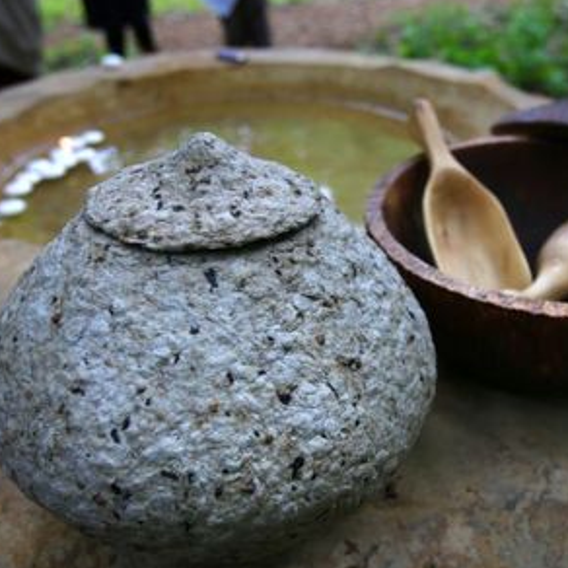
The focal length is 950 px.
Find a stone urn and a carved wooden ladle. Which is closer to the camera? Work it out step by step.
Stone urn: pixel (205, 360), depth: about 47.9 cm
Carved wooden ladle: pixel (465, 216), depth: about 76.2 cm
Compare the depths: 47.9 < 76.2
Closer to the camera: stone urn
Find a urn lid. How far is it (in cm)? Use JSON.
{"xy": [203, 199], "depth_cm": 50.3}
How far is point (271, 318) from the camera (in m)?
0.493
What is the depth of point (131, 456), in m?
0.467
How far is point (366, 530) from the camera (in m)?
0.593
